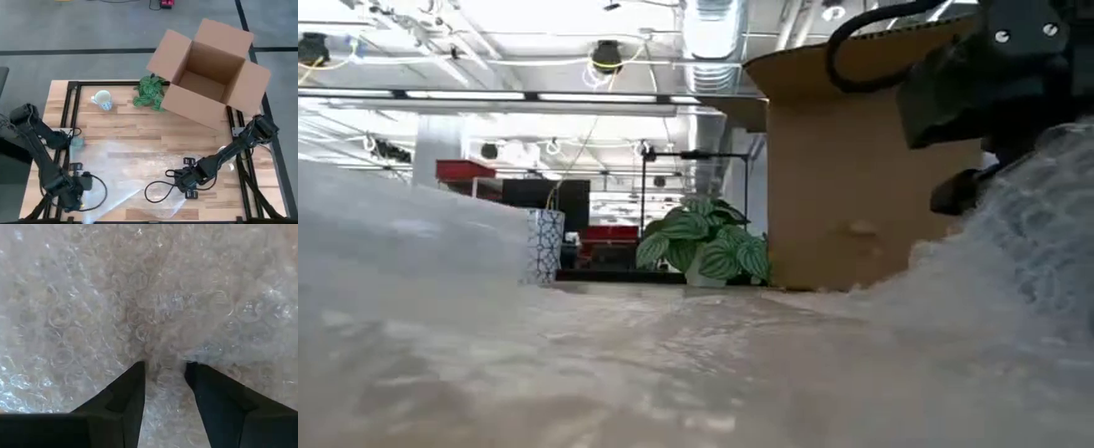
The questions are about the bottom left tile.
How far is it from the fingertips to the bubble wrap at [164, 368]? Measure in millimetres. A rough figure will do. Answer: The bubble wrap at [164, 368] is located 8 mm from the end effector's fingertips.
